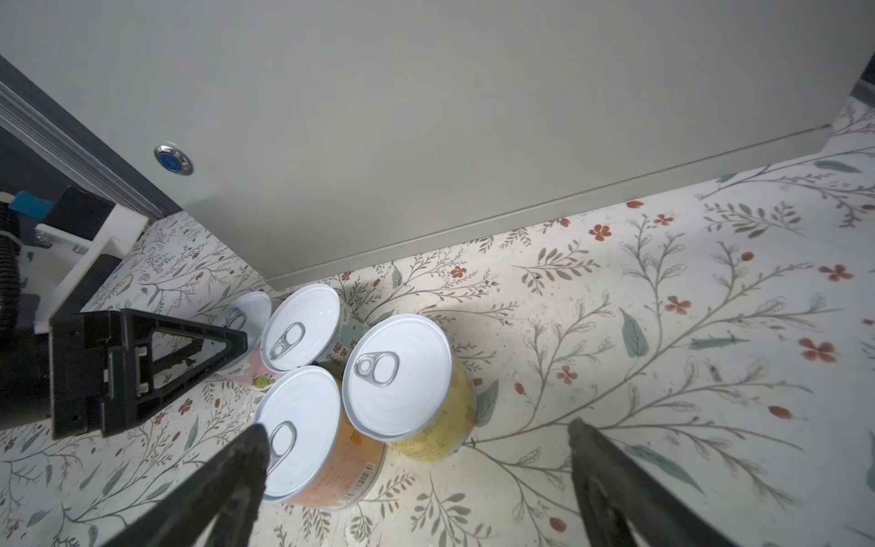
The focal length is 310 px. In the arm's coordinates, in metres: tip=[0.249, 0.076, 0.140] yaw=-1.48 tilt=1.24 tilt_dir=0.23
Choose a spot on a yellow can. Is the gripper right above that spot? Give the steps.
Yellow can: at (408, 390)
Where the gripper would land: (497, 503)
Error right in the image ≈ -0.034 m
Error up in the image ≈ 0.047 m
Image right, in the arm's axes = (cos(yaw), sin(yaw)) = (cos(-1.48), sin(-1.48)) = (0.091, -0.996)
Image up, in the arm's axes = (-sin(yaw), cos(yaw)) = (0.996, 0.091)
Move = error right · image right + error up · image up = -0.034 · (0.091, -0.996) + 0.047 · (0.996, 0.091) = (0.044, 0.038) m
Goal = tip + move = (0.249, 0.076) + (0.044, 0.038) = (0.293, 0.114) m
Distance to move = √(0.044² + 0.038²) = 0.058 m
Lined up (within 0.02 m)? 0.058 ≥ 0.02, so no
